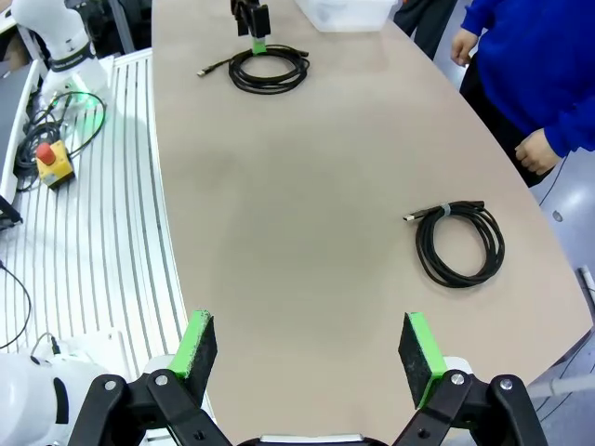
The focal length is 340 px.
Query: delta depth the surface at (207, 326) vs the surface at (144, 417)? Reply in plain English.
Result: The gap is 4.1 cm.
Query: What's the 3D distance the surface at (458, 337) to the surface at (77, 110)? Reply in plain English.
Result: Close to 98.1 cm.
Query: Find the distance between the surface at (458, 337) and the camera. Reply in plain English.
Result: It's 39.1 cm away.
Query: Given the surface at (499, 20) and the surface at (77, 110), return the one farther from the camera. Reply in plain English.
Result: The surface at (77, 110) is the farther one.
Query: For this image, determine the depth of the surface at (521, 269). Reply in plain English.
Result: 43.8 cm from the camera.
Query: I'd like to know the distance between the surface at (521, 269) and the surface at (144, 417). Reply in plain English.
Result: Straight line: 52.3 cm.
Query: Give the depth of the surface at (23, 252) relative to the camera. Reply in plain English.
Result: It's about 55.0 cm away.
